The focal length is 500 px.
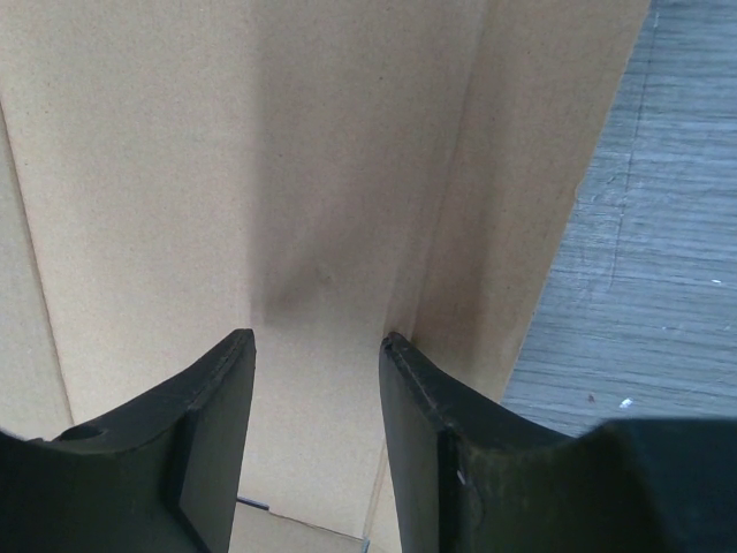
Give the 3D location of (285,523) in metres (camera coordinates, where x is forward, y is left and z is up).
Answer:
(0.200, 0.034, -0.101)

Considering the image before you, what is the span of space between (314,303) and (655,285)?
0.289ft

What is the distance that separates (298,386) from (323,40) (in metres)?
0.105

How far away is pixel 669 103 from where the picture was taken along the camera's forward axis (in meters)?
0.109

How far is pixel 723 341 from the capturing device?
0.132 metres

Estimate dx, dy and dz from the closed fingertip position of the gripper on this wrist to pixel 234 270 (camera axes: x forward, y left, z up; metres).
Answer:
(-0.003, 0.023, 0.022)

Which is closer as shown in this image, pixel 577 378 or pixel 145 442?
pixel 145 442

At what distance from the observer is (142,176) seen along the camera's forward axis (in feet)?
0.442

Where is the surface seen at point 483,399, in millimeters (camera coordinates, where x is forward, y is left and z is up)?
(95, -21, -23)

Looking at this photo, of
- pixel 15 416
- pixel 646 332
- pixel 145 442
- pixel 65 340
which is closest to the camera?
pixel 145 442

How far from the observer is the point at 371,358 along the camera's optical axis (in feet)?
0.504

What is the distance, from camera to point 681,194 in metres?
0.117

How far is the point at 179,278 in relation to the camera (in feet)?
0.493

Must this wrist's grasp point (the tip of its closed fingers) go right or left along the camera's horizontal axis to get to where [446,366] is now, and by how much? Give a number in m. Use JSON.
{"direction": "right", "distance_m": 0.039}

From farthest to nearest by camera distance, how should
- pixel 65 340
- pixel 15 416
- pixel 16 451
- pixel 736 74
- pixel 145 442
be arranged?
pixel 15 416 > pixel 65 340 > pixel 736 74 > pixel 145 442 > pixel 16 451

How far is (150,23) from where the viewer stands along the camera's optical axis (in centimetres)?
11.4

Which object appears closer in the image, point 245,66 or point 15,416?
point 245,66

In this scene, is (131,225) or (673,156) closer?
(673,156)

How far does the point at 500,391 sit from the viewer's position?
0.151 m

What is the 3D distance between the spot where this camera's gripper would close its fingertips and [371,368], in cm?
2.1

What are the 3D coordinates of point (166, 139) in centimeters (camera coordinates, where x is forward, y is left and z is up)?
(12.8, 5.4, 3.6)

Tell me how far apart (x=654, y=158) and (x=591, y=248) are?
2.4 centimetres

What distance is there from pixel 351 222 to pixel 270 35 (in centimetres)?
4.9

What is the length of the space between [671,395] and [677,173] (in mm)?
63

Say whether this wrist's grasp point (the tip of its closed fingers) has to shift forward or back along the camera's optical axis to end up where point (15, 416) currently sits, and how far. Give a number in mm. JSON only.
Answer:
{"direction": "forward", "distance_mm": 51}

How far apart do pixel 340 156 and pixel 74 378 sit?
140 mm

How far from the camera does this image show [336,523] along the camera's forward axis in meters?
0.196
